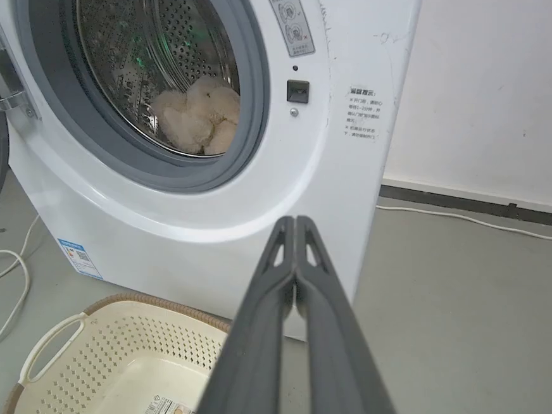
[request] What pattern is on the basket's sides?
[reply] The sides are covered with rows of small holes.
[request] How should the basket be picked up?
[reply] By its handles
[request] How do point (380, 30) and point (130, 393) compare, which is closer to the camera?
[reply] point (380, 30)
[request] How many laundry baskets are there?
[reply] Just one
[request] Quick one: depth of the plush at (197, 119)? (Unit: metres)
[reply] 0.59 metres
